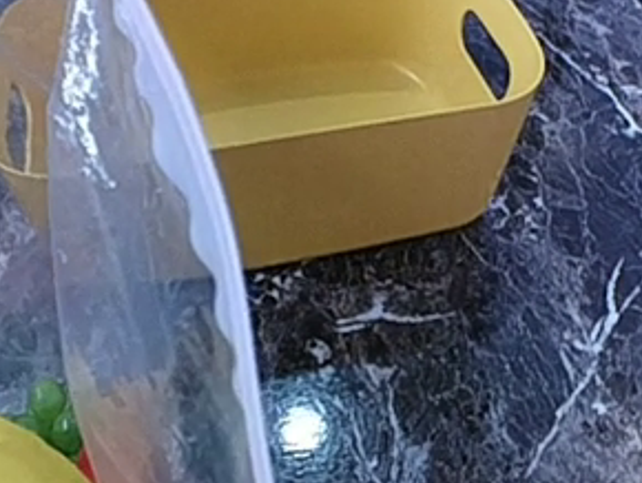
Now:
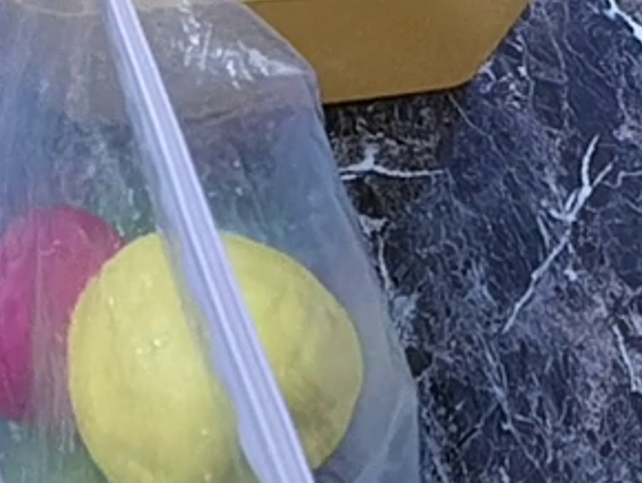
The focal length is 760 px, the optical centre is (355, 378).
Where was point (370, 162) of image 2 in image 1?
[379, 310]
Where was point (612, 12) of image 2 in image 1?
[631, 130]
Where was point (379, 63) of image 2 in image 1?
[374, 205]
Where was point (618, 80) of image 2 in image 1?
out of view
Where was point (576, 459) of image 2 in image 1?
out of view
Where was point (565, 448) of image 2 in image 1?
out of view
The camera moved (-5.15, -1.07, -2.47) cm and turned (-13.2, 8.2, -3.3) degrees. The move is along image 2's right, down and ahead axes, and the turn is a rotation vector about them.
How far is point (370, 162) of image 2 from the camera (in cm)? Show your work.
Same point in image 1: (379, 310)
Lens distortion: small
Without the rotation = (379, 310) rotated by (13.2, -8.2, 3.3) degrees = (277, 124)
Disparity in x = 277 - 370 = -93 px
Pixels from centre = 277 - 355 = -78 px
Depth = (focal length * move right - pixels from centre * move ahead) / disparity = (760 * (-5.15) - (-78) * (-2.47)) / (-93) = (-3914 - 192.66) / (-93) = -4106.66 / (-93) = 44.2 cm
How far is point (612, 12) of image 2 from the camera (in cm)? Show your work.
Same point in image 1: (631, 130)
Lens distortion: too large to triangulate
Depth ≈ 52.9 cm
